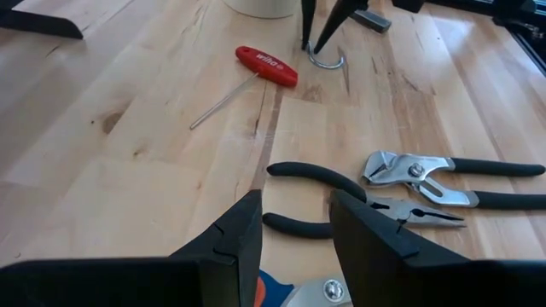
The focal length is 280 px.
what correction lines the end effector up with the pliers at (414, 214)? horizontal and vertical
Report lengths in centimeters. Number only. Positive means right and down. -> (9.6, 5.9)
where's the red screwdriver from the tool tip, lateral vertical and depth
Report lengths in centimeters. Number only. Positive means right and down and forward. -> (-2.0, -4.6, 20.7)
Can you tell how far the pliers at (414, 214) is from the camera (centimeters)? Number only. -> 21.1
